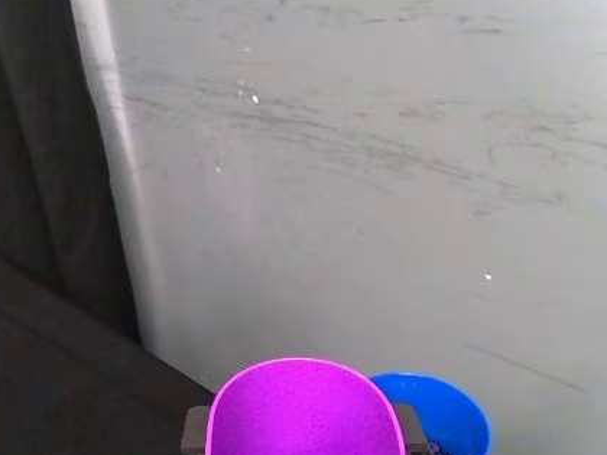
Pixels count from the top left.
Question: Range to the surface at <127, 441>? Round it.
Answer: Close to 0.45 metres.

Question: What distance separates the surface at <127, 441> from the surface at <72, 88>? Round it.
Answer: 0.56 metres or so.

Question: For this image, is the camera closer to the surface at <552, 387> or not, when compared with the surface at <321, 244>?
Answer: yes

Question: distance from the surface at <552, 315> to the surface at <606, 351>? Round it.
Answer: 0.05 metres or so.

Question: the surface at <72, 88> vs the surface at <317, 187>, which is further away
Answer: The surface at <72, 88> is the farther one.

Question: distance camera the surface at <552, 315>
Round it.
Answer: Depth: 0.56 metres.

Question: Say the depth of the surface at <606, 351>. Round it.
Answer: Around 0.54 metres.

